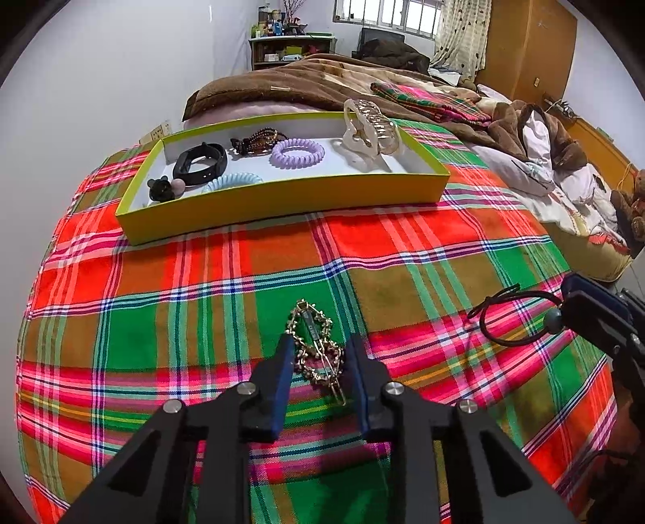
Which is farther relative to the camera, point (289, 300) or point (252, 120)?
point (252, 120)

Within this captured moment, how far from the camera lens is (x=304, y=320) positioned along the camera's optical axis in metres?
0.135

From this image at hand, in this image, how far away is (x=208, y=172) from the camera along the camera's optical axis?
198 millimetres

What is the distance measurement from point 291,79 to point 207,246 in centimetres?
52.1

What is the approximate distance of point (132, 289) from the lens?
139mm

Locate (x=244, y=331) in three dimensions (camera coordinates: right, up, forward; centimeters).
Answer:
(-4.1, -3.0, 13.1)

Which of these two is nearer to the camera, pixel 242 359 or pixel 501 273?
pixel 242 359

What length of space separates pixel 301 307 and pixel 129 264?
13.9 cm

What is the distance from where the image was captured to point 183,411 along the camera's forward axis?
0.064 meters

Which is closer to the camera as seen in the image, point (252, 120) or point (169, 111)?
point (252, 120)

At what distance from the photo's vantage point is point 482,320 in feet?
0.452

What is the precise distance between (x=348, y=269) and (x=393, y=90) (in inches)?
28.77

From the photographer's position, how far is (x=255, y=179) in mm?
195

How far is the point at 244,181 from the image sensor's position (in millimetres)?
198

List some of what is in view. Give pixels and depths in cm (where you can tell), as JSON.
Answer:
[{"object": "plaid cloth", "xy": [403, 250], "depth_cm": 16.9}, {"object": "yellow-green tray", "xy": [282, 202], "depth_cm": 17.0}, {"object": "black band", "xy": [200, 164]}, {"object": "brown blanket", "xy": [306, 81], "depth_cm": 45.8}, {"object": "lilac coil tie", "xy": [297, 153]}, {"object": "gold chain hair clip", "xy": [317, 349]}]

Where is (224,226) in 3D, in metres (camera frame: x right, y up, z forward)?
(-0.071, 0.038, 0.175)

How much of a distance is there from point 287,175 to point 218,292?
12.8 centimetres

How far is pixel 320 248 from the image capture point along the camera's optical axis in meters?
0.166
